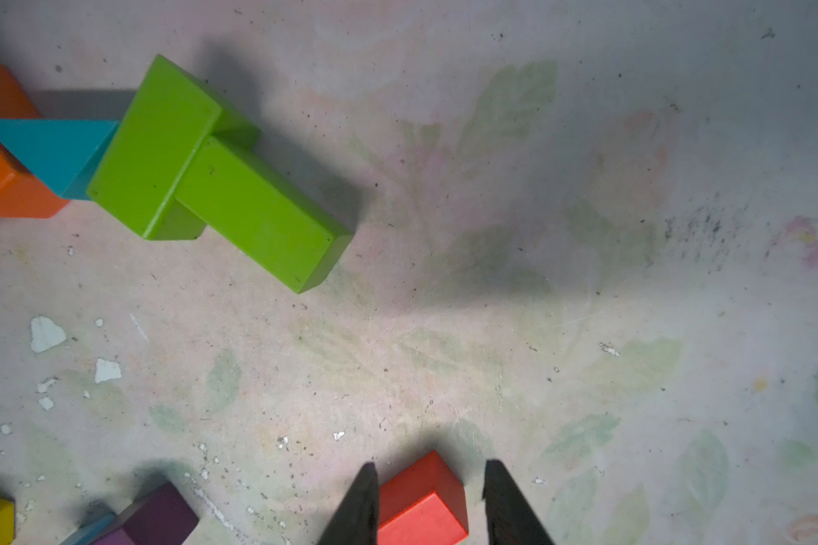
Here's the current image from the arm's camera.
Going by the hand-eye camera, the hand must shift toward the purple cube down.
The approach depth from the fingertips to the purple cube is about 3.4 centimetres.
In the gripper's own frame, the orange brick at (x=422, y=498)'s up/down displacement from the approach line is 6.4 centimetres down.
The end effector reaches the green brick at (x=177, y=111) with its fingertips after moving 9.6 centimetres left, 8.9 centimetres up and 7.6 centimetres forward.
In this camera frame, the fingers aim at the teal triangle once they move up.
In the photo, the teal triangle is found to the left of the gripper.
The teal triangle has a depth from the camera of 12.8 centimetres.
